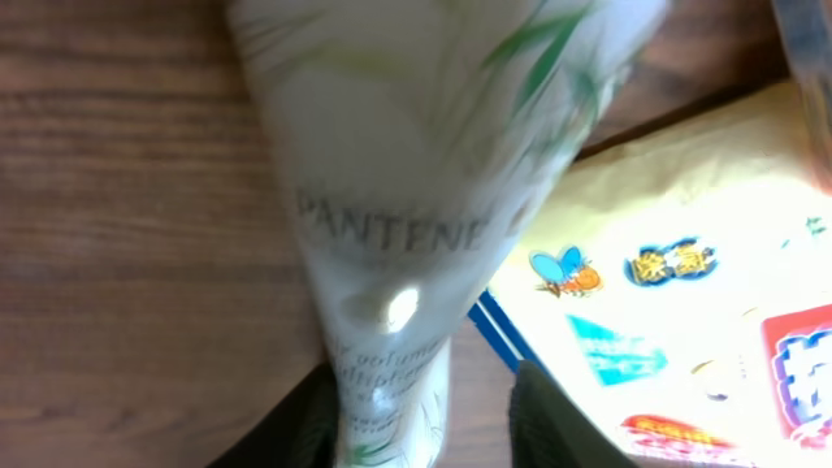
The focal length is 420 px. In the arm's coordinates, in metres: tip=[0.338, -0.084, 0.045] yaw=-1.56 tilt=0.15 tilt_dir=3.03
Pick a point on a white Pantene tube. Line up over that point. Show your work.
White Pantene tube: at (432, 99)
Going straight down, the gripper lands at: (418, 246)
Offset right in the picture ≈ 0.004 m
Offset up in the picture ≈ 0.054 m
Picture right, in the arm's axes = (cos(yaw), sin(yaw)) = (cos(-1.56), sin(-1.56)) = (0.011, -1.000)
Picture up, in the arm's axes = (-sin(yaw), cos(yaw)) = (1.000, 0.011)
Move = offset right * picture right + offset up * picture up = 0.004 * (0.011, -1.000) + 0.054 * (1.000, 0.011) = (0.054, -0.003) m
Goal = tip + move = (0.338, -0.084) + (0.054, -0.003) = (0.392, -0.087) m
Distance to move = sqrt(0.054^2 + (-0.003)^2) = 0.054 m
Lined up before the move (within 0.02 m)? 0.054 >= 0.02, so no
